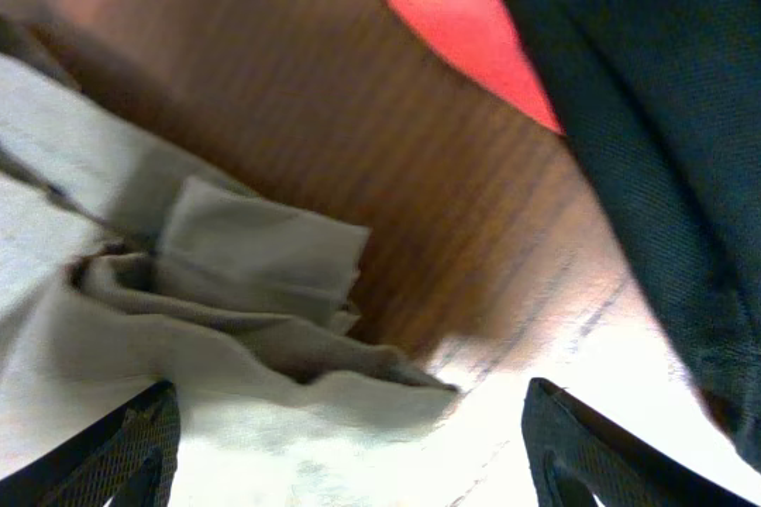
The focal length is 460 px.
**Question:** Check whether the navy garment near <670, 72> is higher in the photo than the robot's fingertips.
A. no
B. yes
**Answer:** B

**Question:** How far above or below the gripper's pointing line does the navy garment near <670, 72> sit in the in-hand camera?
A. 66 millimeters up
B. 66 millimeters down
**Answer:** A

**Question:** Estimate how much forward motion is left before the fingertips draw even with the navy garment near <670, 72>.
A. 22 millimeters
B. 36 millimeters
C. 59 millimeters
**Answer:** A

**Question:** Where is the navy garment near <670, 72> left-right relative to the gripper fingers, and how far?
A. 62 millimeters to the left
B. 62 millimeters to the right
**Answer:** B

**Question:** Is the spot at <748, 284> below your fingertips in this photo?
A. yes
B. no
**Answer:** B

